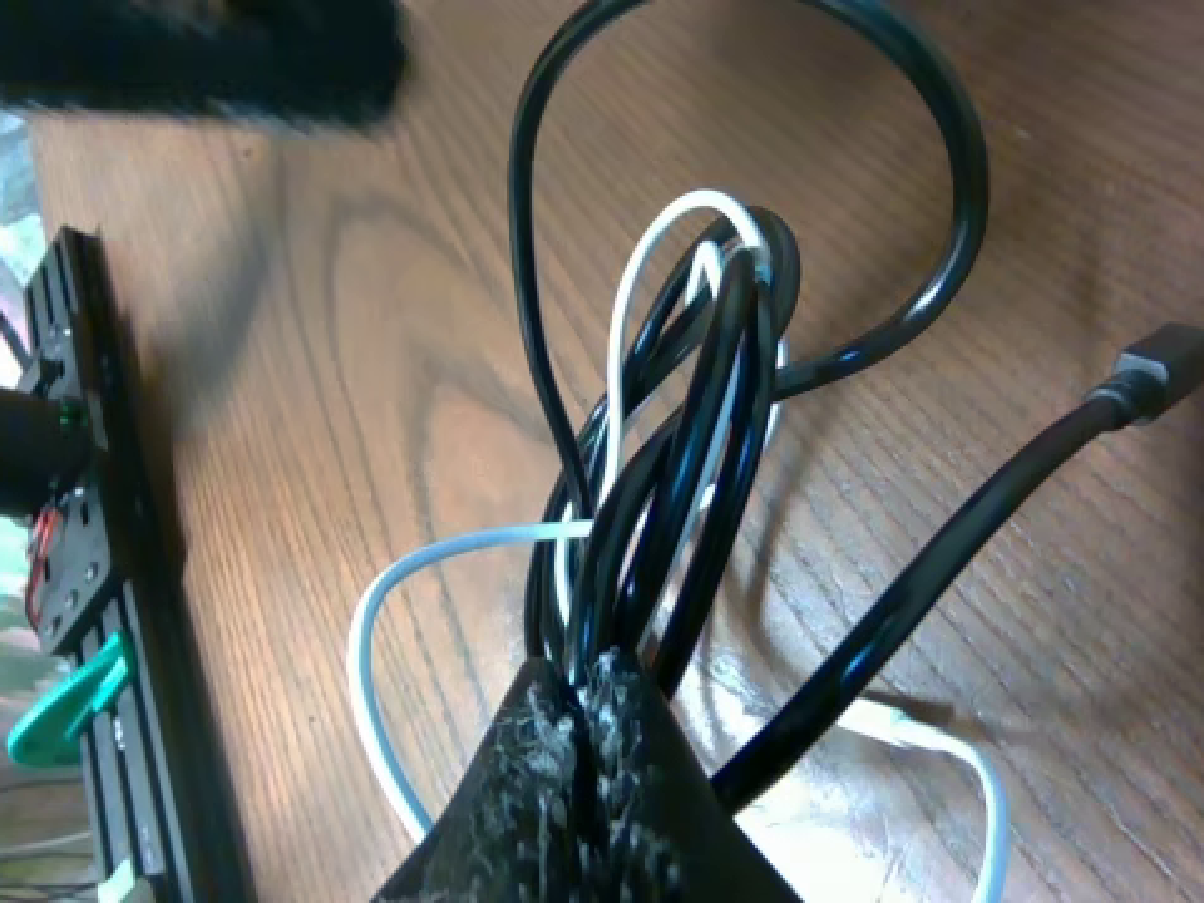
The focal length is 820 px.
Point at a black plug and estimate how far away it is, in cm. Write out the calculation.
Pixel: (1162, 364)
Edge pixels: (1136, 344), (1176, 402)
Apparent span = sqrt((1176 - 1136)^2 + (402 - 344)^2) = 70 px
Real span: about 1.2 cm
Depth = focal length * real span / apparent span = 820 * 1.2 / 70 = 14.1 cm
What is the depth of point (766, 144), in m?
0.224
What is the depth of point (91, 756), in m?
0.342
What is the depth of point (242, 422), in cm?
36.7
